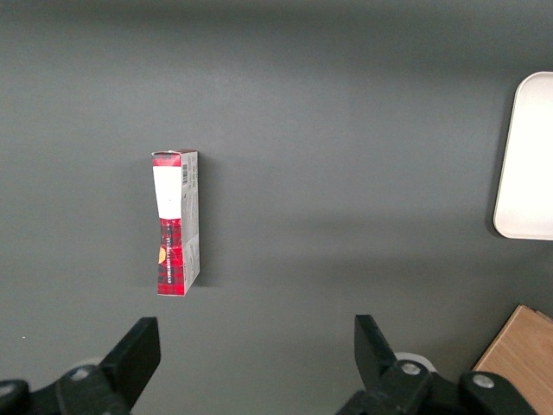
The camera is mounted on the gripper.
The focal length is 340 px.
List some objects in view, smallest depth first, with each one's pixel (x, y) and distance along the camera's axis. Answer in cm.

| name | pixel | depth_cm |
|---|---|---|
| red and white box | [175, 173] | 42.7 |
| brown wooden block | [522, 353] | 52.5 |
| white tray | [524, 209] | 53.4 |

